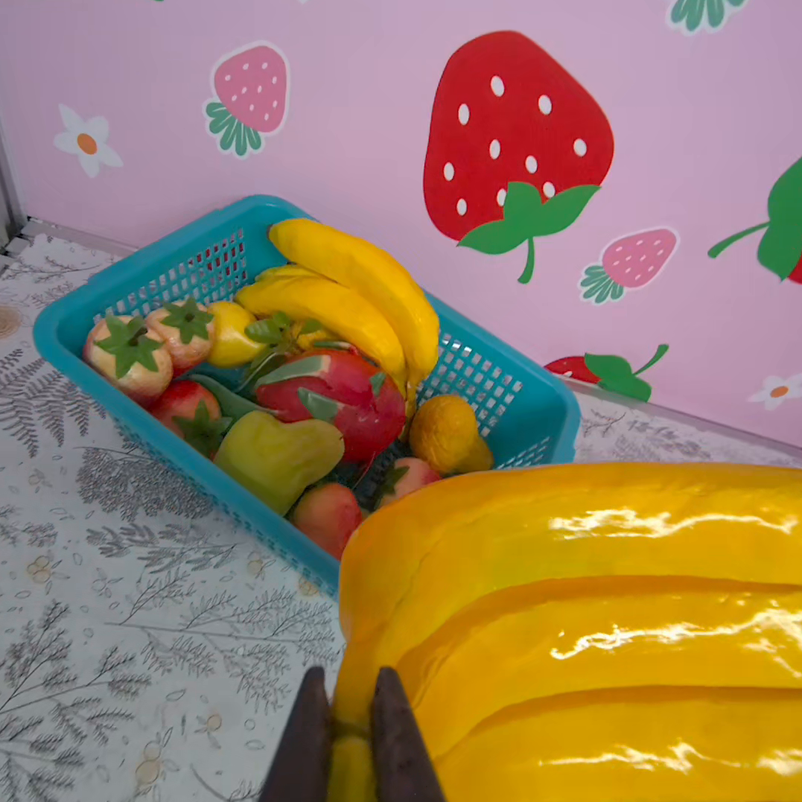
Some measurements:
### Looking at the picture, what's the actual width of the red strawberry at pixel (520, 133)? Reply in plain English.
175 mm wide.

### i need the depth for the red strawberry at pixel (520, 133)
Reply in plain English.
Close to 447 mm.

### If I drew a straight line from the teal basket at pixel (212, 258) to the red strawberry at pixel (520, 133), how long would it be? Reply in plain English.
294 mm

